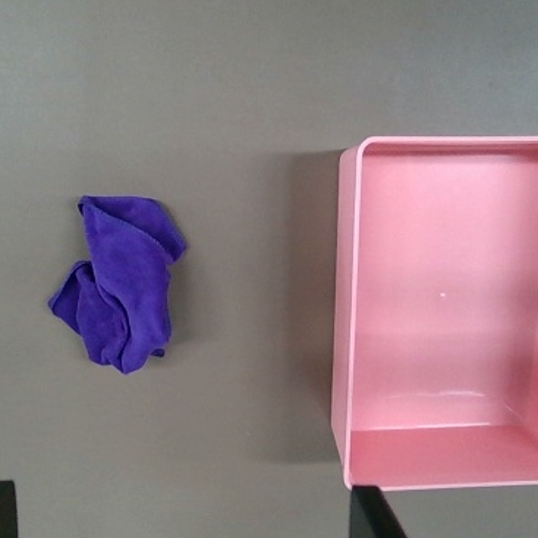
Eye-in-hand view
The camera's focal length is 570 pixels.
The remaining forward travel before the fingers are even with the purple cloth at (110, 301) is 36.3cm.
The horizontal offset in the image from the tool tip to the purple cloth is 9.2cm left.
